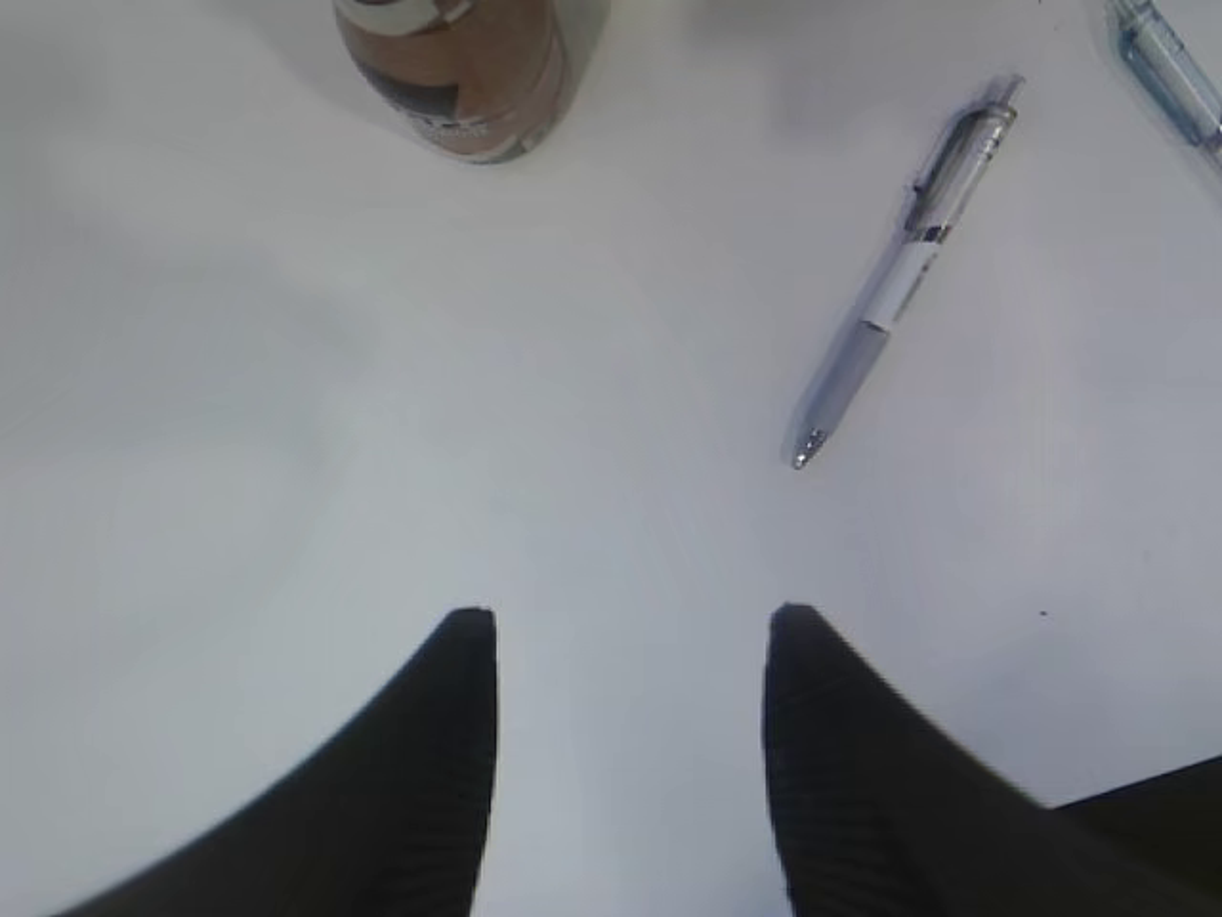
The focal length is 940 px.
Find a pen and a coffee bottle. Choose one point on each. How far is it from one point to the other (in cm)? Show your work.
Pen: pixel (944, 191), depth ≈ 31.6 cm
Coffee bottle: pixel (472, 71), depth ≈ 24.3 cm
Difference across the image ≈ 14.7 cm
Depth difference = 31.6 - 24.3 = 7.3 cm
Straight-line distance = √(difference across the image² + depth difference²) = √(14.7² + 7.3²) = 16.4 cm
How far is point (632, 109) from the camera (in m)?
0.33
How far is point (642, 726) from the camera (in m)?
0.34
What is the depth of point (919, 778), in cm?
8.0
